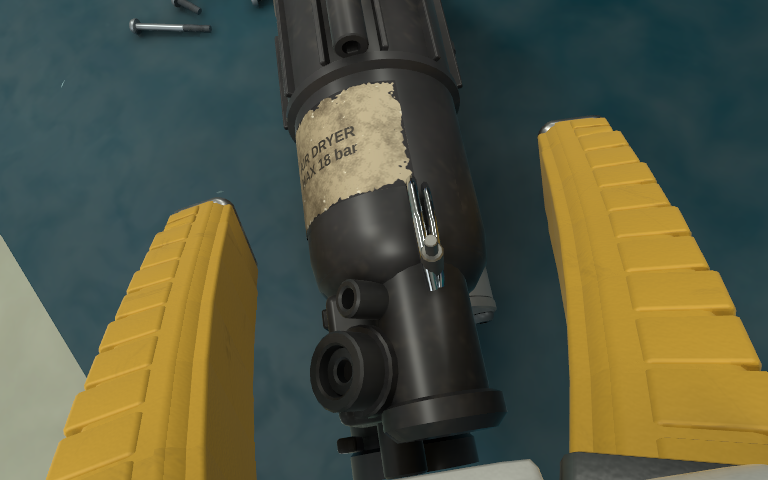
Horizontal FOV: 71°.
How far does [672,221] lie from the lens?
96mm

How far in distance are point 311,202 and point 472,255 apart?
49 mm

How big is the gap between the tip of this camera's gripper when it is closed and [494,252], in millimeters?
132

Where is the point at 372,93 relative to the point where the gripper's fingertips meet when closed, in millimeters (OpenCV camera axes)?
(-5, -31, -13)

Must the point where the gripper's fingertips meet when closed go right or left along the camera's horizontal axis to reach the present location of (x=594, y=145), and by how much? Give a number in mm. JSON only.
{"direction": "right", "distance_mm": 50}

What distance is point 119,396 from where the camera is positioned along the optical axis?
0.090 metres

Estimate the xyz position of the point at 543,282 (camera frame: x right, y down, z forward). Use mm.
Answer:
(82, 22, 277)

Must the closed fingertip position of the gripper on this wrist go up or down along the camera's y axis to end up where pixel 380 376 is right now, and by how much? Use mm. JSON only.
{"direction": "down", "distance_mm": 44}

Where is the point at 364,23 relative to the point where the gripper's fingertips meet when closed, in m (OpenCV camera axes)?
(-0.007, -0.052, -0.012)

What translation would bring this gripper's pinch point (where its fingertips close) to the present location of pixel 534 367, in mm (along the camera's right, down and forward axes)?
(72, 74, 97)

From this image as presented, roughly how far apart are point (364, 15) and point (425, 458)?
129mm

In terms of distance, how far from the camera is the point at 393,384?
0.435 ft

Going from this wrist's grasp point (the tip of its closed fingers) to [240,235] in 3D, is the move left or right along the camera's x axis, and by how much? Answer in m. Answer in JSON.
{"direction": "left", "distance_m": 0.046}

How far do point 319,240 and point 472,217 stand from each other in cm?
4.4

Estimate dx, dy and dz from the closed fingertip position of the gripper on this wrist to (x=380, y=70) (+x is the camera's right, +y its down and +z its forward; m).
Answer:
(-0.003, -0.039, -0.009)

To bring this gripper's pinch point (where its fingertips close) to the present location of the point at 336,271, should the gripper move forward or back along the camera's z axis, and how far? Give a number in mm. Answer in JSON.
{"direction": "back", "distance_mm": 22}

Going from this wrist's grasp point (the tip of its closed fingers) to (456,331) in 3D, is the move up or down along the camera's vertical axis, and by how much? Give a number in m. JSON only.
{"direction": "down", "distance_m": 0.034}

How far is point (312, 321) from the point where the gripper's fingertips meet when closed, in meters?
0.141

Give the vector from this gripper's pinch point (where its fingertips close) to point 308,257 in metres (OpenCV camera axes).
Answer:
(-0.044, 0.021, 0.135)

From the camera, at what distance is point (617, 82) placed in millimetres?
305
